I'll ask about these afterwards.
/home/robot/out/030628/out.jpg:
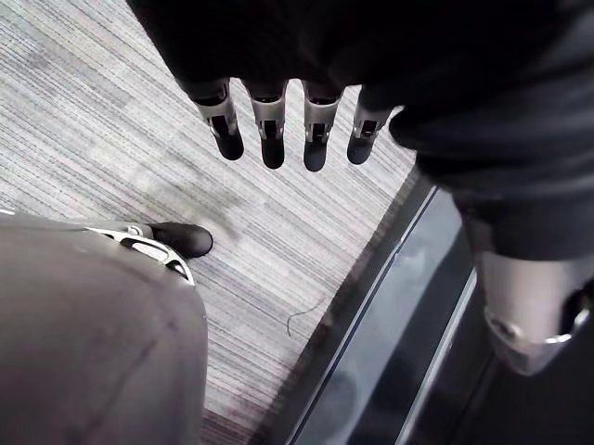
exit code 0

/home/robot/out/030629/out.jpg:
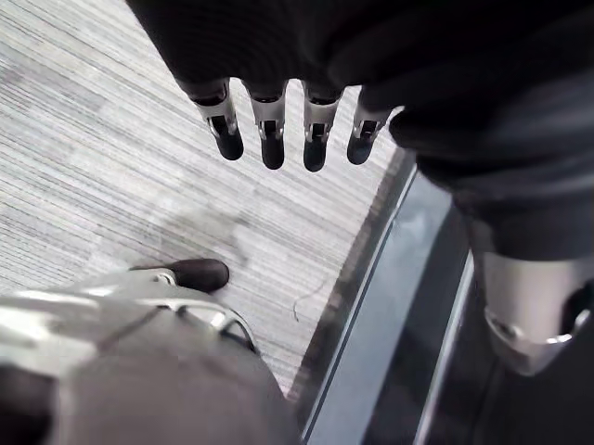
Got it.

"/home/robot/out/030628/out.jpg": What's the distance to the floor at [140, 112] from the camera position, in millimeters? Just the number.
541
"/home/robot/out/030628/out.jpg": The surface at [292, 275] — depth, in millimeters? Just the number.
634
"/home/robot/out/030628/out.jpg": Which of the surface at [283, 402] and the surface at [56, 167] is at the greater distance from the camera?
surface at [283, 402]
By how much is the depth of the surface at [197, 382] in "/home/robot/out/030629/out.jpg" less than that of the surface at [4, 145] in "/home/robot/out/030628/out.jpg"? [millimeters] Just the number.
326
